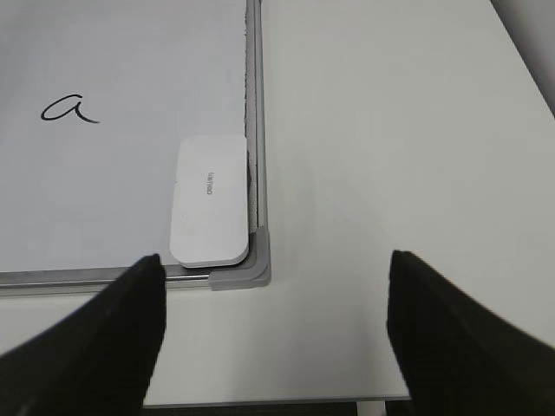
Estimate the real-world distance between point column 528, row 137 and point column 23, row 209.
=> It comes to 47.9 cm.
Point column 528, row 137 or point column 287, row 296, farther from camera?
=> Probably point column 528, row 137.
In the actual world, point column 471, row 323 is how far from point column 483, row 343?
=> 0.7 cm or so.
please estimate depth for point column 107, row 163
=> Roughly 41.5 cm.
